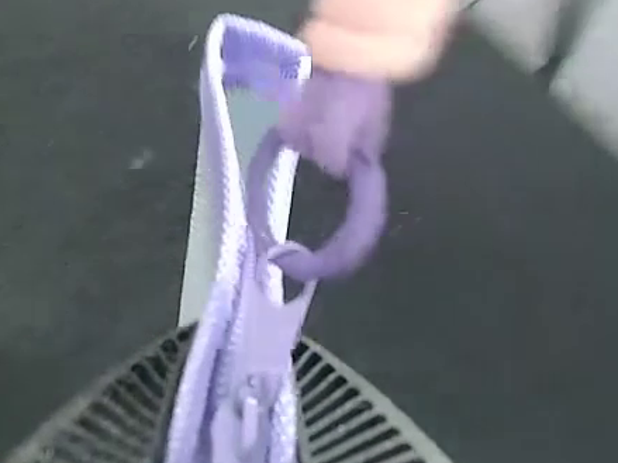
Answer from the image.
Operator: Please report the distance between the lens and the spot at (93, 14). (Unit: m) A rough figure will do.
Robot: 0.47 m.
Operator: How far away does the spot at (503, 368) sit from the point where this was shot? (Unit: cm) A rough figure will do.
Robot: 37 cm.
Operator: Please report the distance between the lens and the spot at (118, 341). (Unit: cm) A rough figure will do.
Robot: 33 cm.
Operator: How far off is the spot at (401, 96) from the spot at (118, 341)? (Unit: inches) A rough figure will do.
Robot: 11 in.
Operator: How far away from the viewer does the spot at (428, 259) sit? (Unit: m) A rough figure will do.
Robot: 0.41 m.
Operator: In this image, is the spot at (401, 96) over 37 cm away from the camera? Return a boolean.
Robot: True
